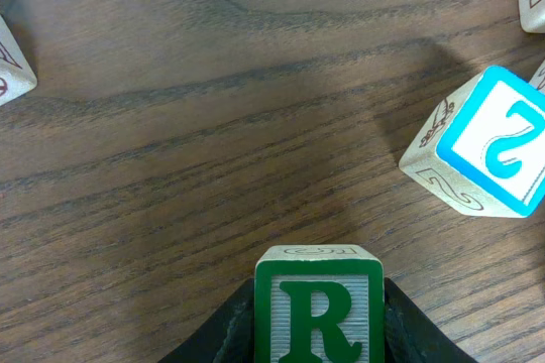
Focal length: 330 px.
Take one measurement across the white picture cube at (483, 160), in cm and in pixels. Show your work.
Real size ≈ 4.0 cm
Endpoints: (452, 206), (533, 89)
Size in the image = sqrt((533 - 452)^2 + (206 - 89)^2) = 142 px
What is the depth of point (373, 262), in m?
0.076
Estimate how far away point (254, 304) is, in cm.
7.5
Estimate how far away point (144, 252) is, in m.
0.105
